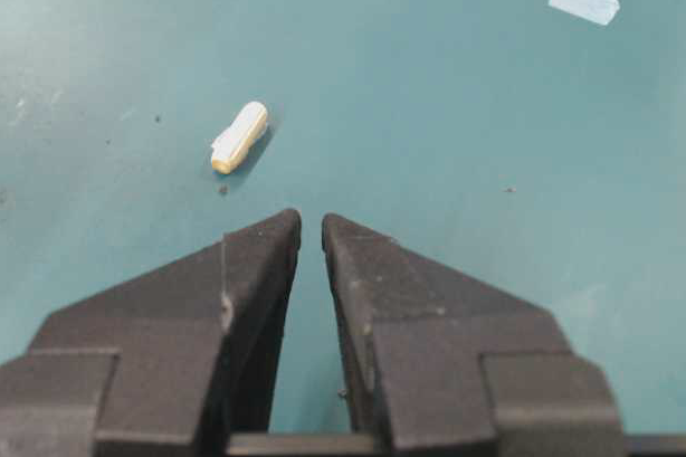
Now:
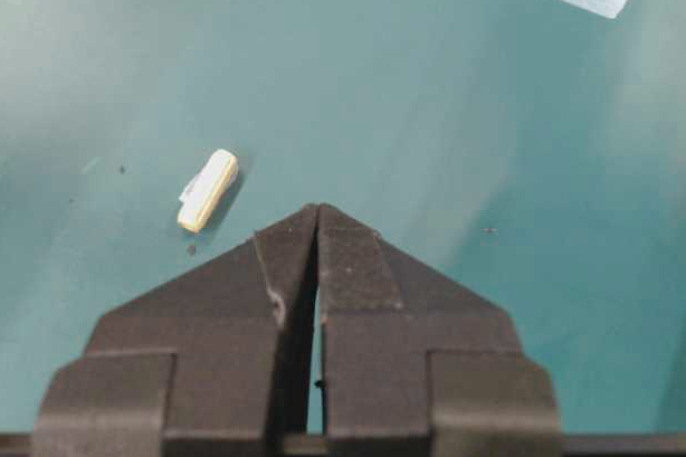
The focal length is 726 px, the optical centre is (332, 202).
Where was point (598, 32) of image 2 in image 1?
[593, 35]
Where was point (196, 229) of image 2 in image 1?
[227, 171]
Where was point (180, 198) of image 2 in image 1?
[212, 145]
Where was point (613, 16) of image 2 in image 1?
[605, 24]
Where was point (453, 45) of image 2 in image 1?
[461, 38]
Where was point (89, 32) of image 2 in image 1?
[130, 11]
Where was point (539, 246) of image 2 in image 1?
[557, 205]
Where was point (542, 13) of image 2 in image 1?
[541, 18]
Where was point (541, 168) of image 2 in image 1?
[552, 139]
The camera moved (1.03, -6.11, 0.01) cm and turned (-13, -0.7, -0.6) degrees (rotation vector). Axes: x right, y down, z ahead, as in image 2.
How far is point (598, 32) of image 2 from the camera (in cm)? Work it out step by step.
Same point in image 1: (593, 35)
Lens distortion: small
With the camera's turn undone = (593, 35) rotated by (13, 0.7, 0.6) degrees = (628, -150)
Parallax in y = -150 − 32 = -182 px
Pixels from centre = -150 − 202 = -352 px
Depth = (focal length × move down − pixels from centre × move ahead) / parallax = (726 × (-6.11) − (-352) × 0.01) / (-182) = (-4435.86 − (-3.52)) / (-182) = -4432.34 / (-182) = 24.4 cm
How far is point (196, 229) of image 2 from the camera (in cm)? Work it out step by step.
Same point in image 1: (227, 171)
Lens distortion: small
With the camera's turn undone = (227, 171) rotated by (13, 0.7, 0.6) degrees = (234, 1)
Parallax in y = 1 − 229 = -228 px
Pixels from centre = 1 − 202 = -201 px
Depth = (focal length × move down − pixels from centre × move ahead) / parallax = (726 × (-6.11) − (-201) × 0.01) / (-228) = (-4435.86 − (-2.01)) / (-228) = -4433.85 / (-228) = 19.4 cm
